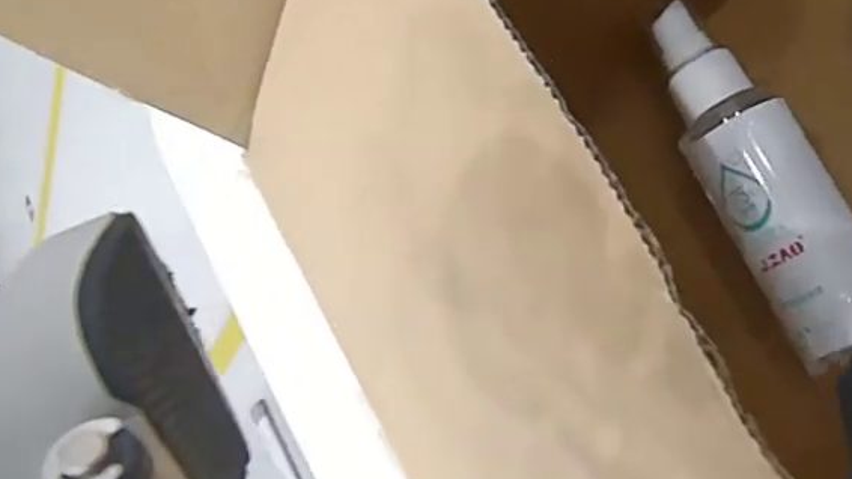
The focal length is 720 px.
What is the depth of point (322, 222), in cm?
18.8
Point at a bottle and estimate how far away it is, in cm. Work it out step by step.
Location: (815, 265)
Edge pixels: (715, 207), (814, 150)
Size in the image = √((814 - 715)² + (207 - 150)²) = 114 px
Physical size ≈ 3.7 cm
Distance = focal length · physical size / size in the image = 720 · 3.7 / 114 = 23.4 cm
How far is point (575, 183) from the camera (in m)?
0.12
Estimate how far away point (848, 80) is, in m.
0.23
